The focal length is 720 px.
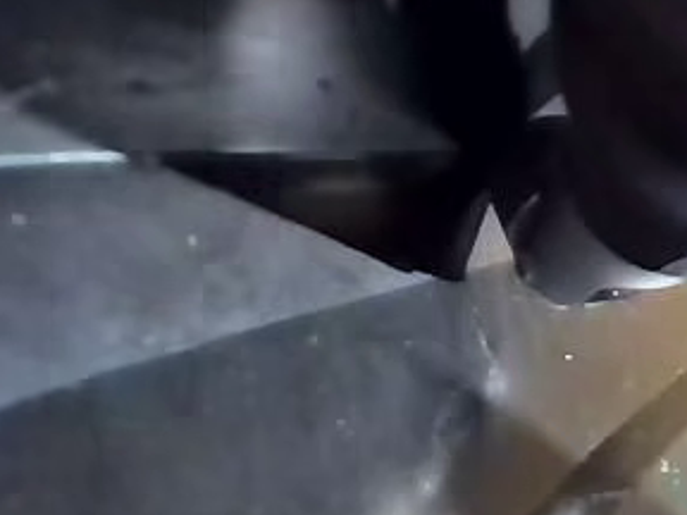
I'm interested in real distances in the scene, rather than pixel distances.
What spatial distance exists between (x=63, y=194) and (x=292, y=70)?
28 mm

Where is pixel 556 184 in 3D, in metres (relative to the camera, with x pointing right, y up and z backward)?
(0.024, 0.009, -0.080)

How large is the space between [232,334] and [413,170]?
0.106 feet

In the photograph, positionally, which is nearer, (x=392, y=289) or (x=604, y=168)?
(x=604, y=168)

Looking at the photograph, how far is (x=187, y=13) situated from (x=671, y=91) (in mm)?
52

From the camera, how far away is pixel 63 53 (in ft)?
0.271

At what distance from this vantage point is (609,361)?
0.105 meters

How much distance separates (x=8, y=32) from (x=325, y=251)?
3.8 centimetres

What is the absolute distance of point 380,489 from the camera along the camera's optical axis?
0.082 m

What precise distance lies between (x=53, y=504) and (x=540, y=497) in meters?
0.053

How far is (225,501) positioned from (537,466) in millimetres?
40

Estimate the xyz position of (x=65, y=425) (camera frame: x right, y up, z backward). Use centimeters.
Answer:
(-2.6, -1.6, -7.7)

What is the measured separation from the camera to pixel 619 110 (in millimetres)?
63

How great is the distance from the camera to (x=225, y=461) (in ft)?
0.259

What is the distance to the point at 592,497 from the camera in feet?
0.294

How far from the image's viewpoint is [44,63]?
0.082 meters

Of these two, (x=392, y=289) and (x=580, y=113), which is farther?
(x=392, y=289)

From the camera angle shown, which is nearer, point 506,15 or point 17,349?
point 17,349

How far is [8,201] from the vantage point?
0.272ft

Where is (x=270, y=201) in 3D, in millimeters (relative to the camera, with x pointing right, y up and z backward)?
(-8, 7, -94)

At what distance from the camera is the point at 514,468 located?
3.52 inches
